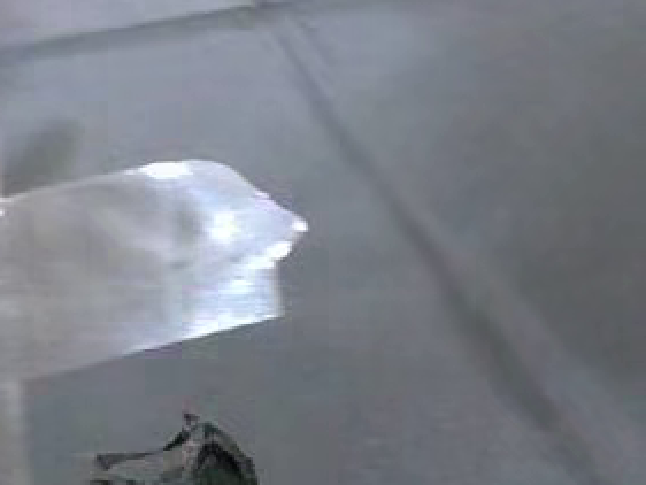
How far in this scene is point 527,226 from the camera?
21.3 centimetres

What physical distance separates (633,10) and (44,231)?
0.19m

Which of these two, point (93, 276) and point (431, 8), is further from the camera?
point (431, 8)

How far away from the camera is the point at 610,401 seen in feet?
0.56

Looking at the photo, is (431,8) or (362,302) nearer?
(362,302)

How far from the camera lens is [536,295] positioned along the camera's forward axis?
0.20 m

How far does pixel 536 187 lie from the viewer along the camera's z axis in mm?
224

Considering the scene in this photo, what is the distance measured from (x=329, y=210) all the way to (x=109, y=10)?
5.17 inches

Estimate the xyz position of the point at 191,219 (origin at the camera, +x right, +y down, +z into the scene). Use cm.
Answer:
(-3.0, -0.5, 22.8)

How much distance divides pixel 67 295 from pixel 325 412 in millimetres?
67

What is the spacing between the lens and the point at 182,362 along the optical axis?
19.1cm

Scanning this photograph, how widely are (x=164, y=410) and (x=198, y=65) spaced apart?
133mm

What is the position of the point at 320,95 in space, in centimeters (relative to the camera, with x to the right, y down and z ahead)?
(0.0, -4.0, 26.7)

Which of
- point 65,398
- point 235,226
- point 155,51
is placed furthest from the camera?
point 155,51

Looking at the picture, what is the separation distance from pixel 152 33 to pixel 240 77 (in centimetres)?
4.1

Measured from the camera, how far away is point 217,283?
208 mm

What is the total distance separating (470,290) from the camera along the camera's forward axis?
0.20 meters

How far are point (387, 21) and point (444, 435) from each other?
16.5 cm

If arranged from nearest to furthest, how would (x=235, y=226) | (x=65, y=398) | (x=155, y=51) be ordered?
(x=65, y=398) < (x=235, y=226) < (x=155, y=51)

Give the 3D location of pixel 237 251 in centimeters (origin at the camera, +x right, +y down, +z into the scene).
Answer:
(-1.8, 0.3, 21.6)

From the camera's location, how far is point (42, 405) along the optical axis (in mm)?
185

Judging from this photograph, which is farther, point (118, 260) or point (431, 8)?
point (431, 8)

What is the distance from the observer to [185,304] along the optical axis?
0.669ft
